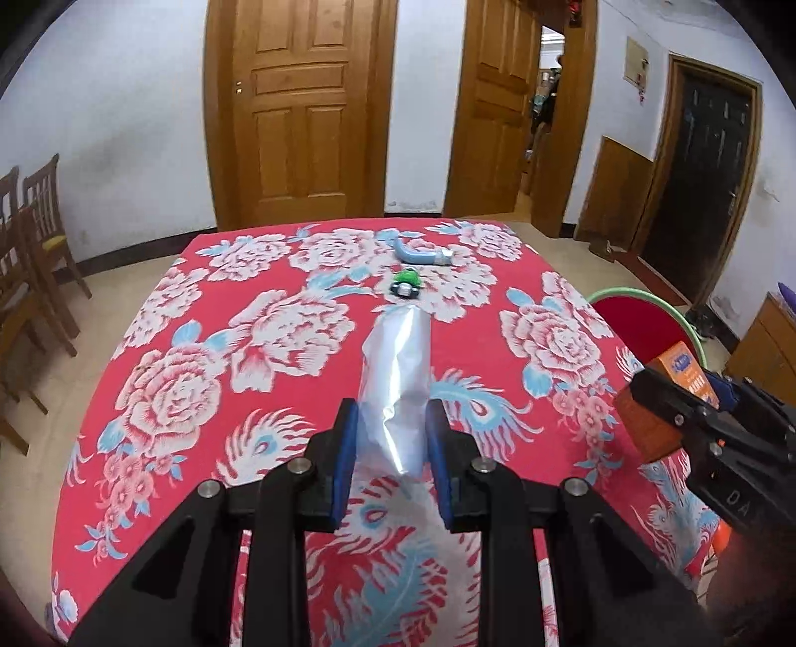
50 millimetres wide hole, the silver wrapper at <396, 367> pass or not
Yep.
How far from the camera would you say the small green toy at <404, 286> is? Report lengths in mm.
302 millimetres.
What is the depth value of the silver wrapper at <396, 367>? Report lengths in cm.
11.2 centimetres.
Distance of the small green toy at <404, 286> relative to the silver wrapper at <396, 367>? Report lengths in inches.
7.8 inches.
